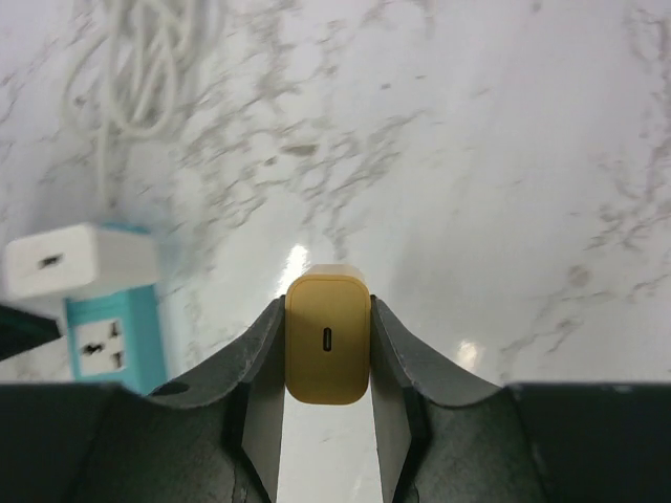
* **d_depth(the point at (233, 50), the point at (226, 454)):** 23.1 cm
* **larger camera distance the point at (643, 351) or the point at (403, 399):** The point at (643, 351)
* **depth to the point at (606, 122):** 24.8 cm
